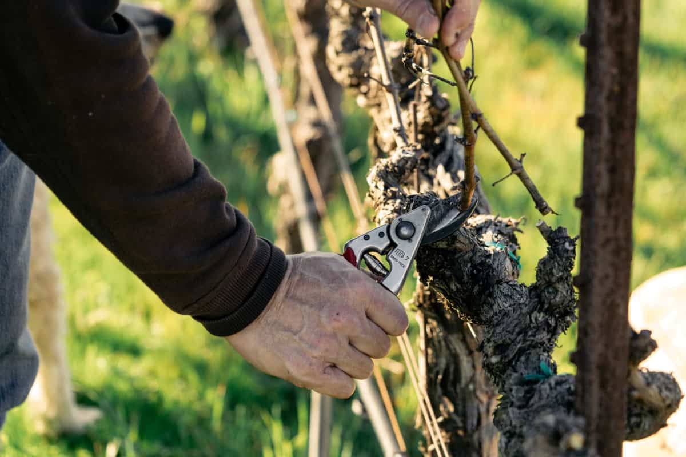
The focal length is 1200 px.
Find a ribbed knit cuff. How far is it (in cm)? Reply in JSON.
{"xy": [251, 300], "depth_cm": 78.9}
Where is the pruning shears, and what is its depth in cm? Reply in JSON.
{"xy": [403, 241], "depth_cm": 84.4}
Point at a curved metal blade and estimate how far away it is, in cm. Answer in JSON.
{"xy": [448, 223], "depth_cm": 83.3}
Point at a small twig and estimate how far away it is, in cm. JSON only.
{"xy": [494, 136], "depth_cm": 78.1}
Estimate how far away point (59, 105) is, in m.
0.709
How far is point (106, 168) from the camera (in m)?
0.725
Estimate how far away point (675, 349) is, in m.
1.103
